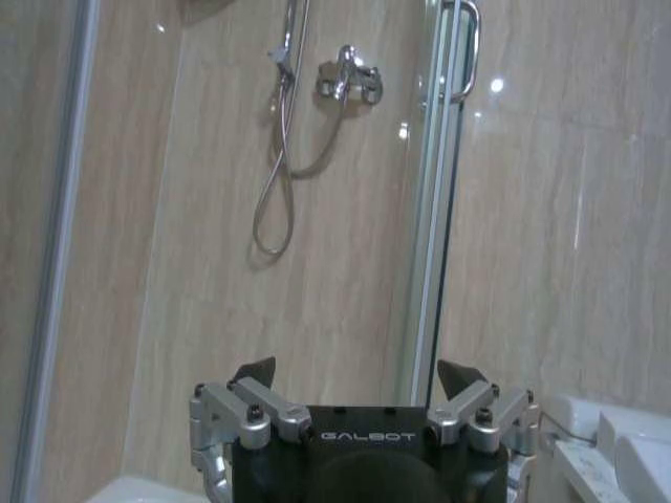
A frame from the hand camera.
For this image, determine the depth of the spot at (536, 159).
Roughly 40 inches from the viewpoint.
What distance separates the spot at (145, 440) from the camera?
It's 40 inches away.
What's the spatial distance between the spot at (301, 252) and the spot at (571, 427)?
That's roughly 30 inches.
